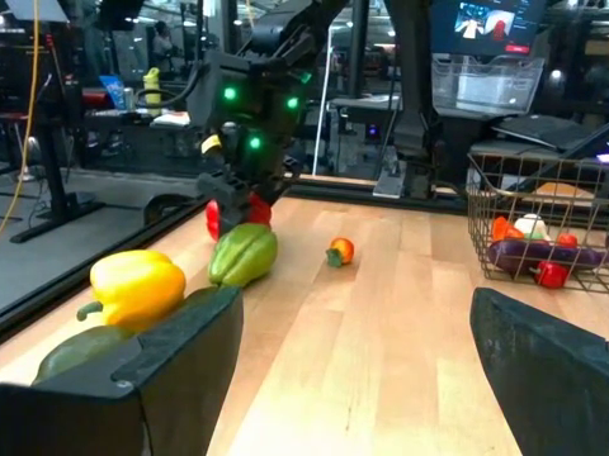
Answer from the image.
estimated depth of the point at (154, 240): 59.4 cm
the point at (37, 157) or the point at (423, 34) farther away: The point at (37, 157)
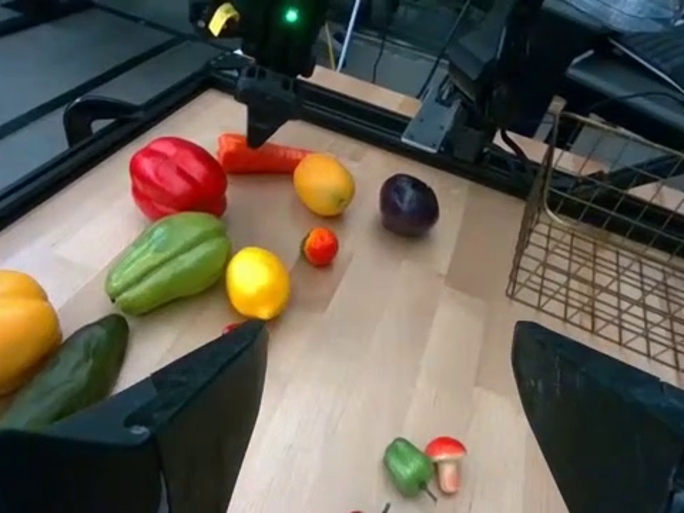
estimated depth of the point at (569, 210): 58.8 cm
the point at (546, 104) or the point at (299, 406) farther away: The point at (546, 104)
